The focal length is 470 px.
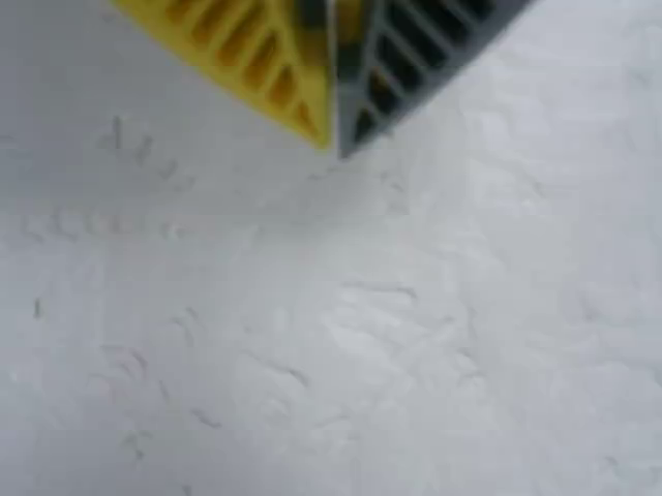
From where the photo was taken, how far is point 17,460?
0.146 m

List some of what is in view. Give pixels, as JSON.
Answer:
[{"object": "white mat", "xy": [414, 341]}]
